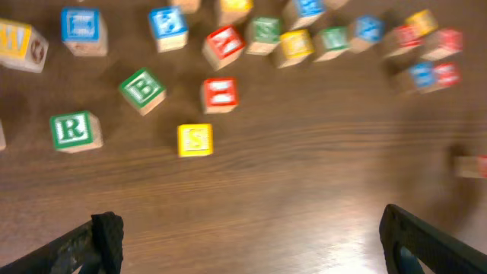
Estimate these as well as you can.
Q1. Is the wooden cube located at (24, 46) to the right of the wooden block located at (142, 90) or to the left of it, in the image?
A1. left

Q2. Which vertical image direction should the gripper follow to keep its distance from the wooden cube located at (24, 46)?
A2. down

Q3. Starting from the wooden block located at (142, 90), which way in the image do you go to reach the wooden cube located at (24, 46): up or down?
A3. up

